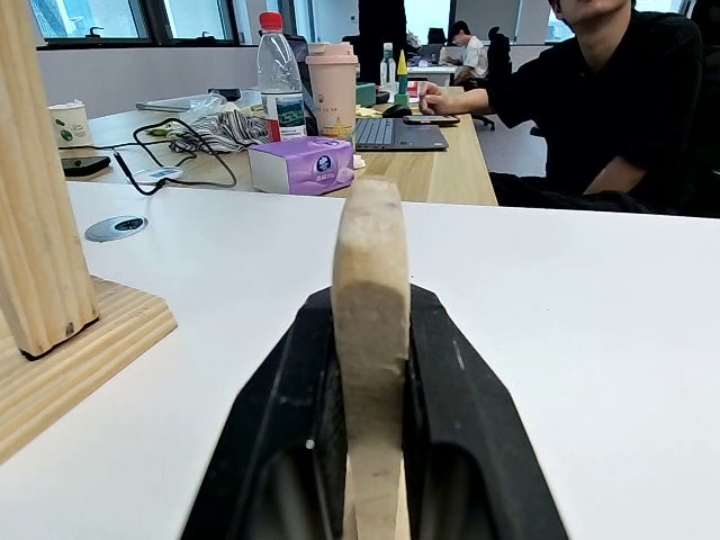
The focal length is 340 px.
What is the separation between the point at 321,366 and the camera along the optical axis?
2.36 inches

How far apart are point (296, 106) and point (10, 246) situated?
481mm

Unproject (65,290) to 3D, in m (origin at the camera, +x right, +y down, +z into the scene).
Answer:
(-0.165, 0.005, 0.188)

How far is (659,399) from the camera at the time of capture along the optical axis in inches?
6.95

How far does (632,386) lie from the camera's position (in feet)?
0.603

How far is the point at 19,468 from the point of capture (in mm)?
153

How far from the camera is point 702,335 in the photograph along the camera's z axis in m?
0.213

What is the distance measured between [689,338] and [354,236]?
0.258m

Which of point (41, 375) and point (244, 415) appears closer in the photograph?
point (244, 415)

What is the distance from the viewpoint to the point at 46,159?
166 millimetres

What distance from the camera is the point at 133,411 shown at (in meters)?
0.178

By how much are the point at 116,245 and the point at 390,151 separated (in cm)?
51.2

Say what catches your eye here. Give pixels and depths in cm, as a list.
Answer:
- board (79,350): 18.6 cm

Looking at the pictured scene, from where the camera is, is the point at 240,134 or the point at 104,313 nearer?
the point at 104,313

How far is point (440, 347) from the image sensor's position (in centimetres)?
6.4

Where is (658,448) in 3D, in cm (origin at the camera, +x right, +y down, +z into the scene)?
(13.4, 7.6, 15.5)

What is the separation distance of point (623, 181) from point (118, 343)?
1011 mm

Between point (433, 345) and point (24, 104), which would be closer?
point (433, 345)
